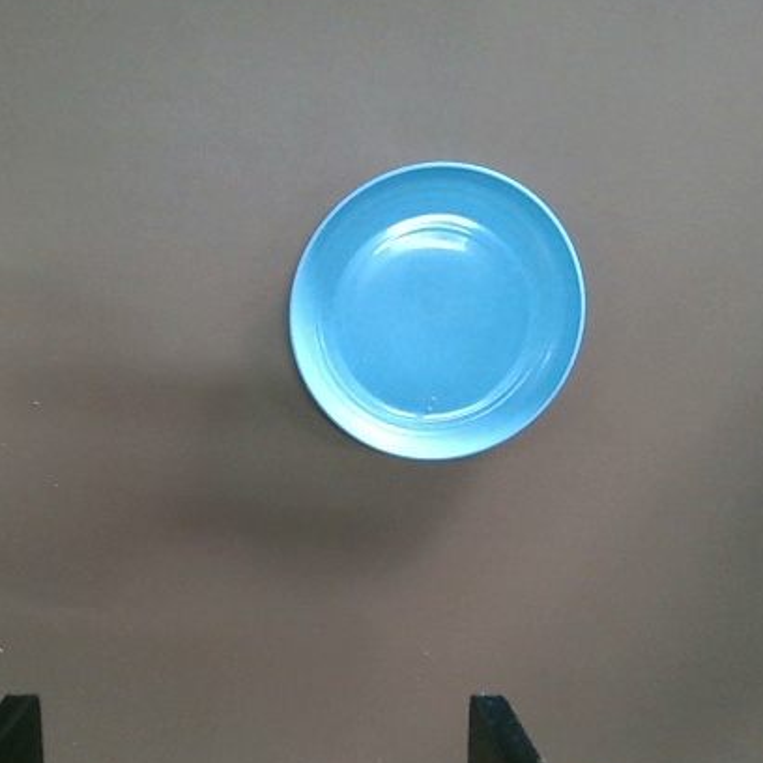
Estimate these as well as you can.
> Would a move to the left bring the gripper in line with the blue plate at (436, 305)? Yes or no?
no
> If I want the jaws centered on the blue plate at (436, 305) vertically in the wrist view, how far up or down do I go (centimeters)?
up by 12.2 cm
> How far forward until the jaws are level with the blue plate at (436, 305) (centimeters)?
35.1 cm
